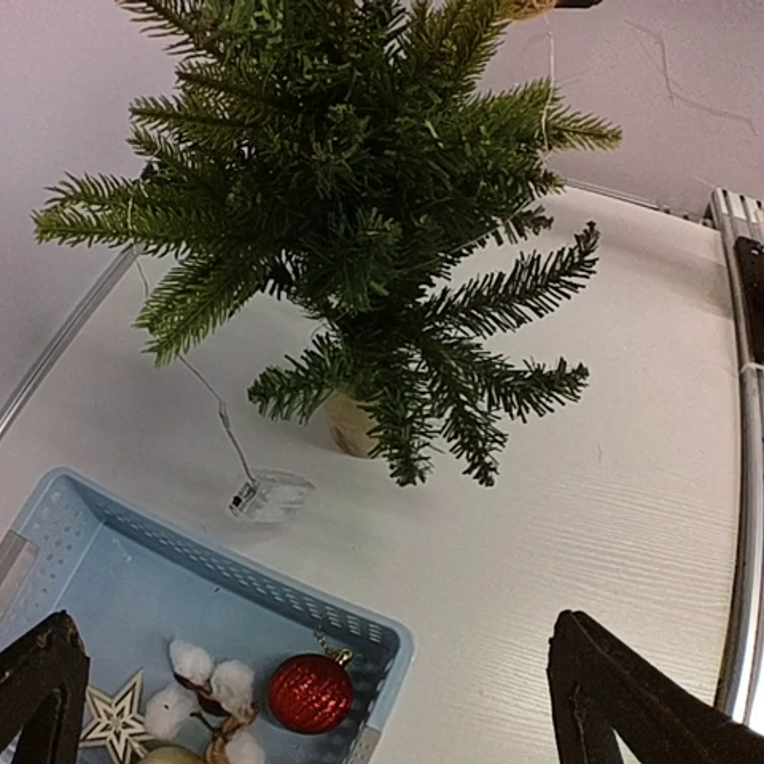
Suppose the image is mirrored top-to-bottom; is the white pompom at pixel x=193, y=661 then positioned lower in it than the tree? No.
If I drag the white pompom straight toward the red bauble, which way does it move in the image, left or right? Right.
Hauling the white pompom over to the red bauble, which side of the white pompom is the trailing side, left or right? Left.
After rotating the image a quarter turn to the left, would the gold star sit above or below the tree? Below.
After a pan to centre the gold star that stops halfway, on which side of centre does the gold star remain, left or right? Left.
